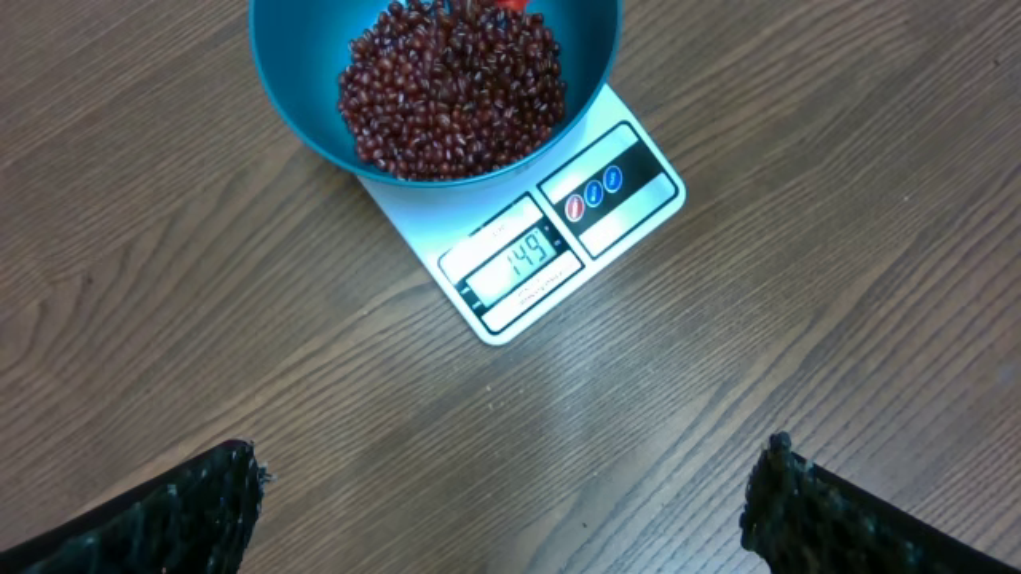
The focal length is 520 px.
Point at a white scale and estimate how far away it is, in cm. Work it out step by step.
Pixel: (516, 236)
Edge pixels: (427, 266), (631, 113)
Span in pixels = sqrt((631 - 427)^2 + (266 - 113)^2) = 255 px
Actual span ≈ 15.1 cm
Distance = focal length * actual span / span in pixels = 520 * 15.1 / 255 = 30.8 cm
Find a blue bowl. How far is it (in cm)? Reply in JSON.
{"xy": [303, 31], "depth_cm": 26.1}
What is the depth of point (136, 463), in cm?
30.5
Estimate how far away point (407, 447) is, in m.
0.31
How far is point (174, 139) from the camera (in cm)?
33.0
